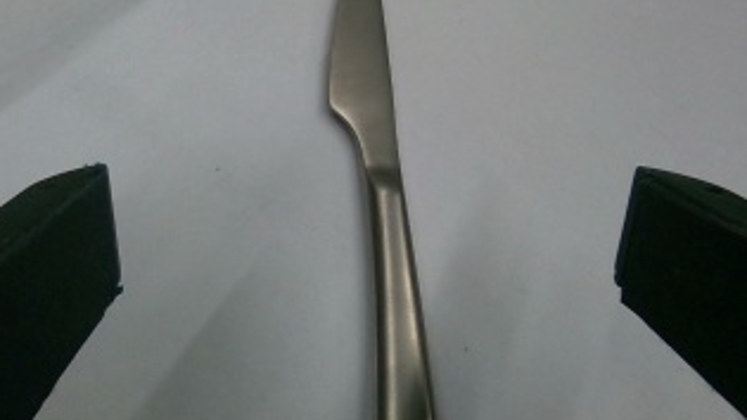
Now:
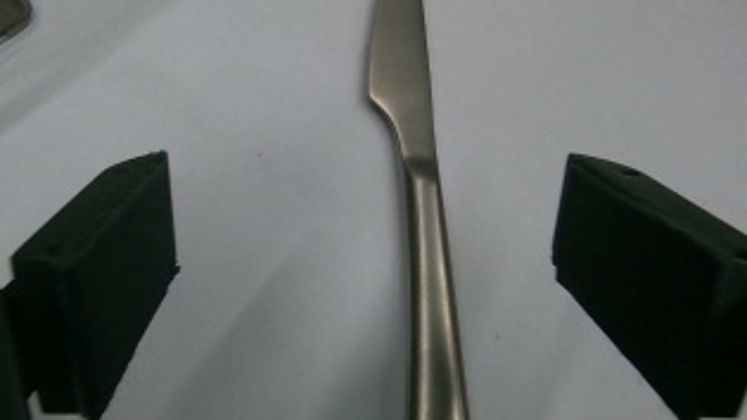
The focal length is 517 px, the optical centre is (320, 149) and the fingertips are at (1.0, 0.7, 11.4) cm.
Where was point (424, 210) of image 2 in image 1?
[389, 221]
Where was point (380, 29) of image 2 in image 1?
[341, 38]
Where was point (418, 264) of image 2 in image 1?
[383, 277]
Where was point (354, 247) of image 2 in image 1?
[318, 262]
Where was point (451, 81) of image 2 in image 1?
[414, 89]
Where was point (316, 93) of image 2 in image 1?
[277, 104]
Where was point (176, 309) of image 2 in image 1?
[126, 334]
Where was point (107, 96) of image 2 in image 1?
[56, 111]
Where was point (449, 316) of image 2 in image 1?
[416, 330]
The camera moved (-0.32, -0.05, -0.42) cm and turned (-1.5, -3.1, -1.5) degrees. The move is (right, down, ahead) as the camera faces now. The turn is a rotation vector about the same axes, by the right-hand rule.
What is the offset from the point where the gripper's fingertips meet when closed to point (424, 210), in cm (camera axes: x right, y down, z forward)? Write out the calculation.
Same point in image 1: (389, 221)
Lens distortion: small
Corrected for the turn = (389, 221) rotated by (1.5, 3.1, 1.5) degrees = (416, 210)
Parallax in x = 416 − 424 = -8 px, too small to triangulate
Depth ≈ 14.1 cm
Right of the camera = (x − centre x) × depth / focal length = (424 − 320) × 14.1 / 517 = 2.8 cm
Down from the camera = (y − centre y) × depth / focal length = (210 − 149) × 14.1 / 517 = 1.7 cm
From the fingertips = (right, down, depth) − fingertips = (2.8, 1.7, 14.1) − (1.0, 0.7, 11.4) = (1.8, 1.0, 2.7) cm
Is that point where the fingertips would close? no
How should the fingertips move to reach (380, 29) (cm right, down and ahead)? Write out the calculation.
Same point in image 1: (341, 38)
Lens distortion: small
Corrected for the turn = (341, 38) rotated by (1.5, 3.1, 1.5) degrees = (372, 24)
Parallax in x = 372 − 380 = -8 px, too small to triangulate
Depth ≈ 18.1 cm
Right of the camera = (x − centre x) × depth / focal length = (380 − 320) × 18.1 / 517 = 2.1 cm
Down from the camera = (y − centre y) × depth / focal length = (29 − 149) × 18.1 / 517 = -4.2 cm
From the fingertips = (right, down, depth) − fingertips = (2.1, -4.2, 18.1) − (1.0, 0.7, 11.4) = (1.1, -4.9, 6.7) cm
Is that point where the fingertips would close? no
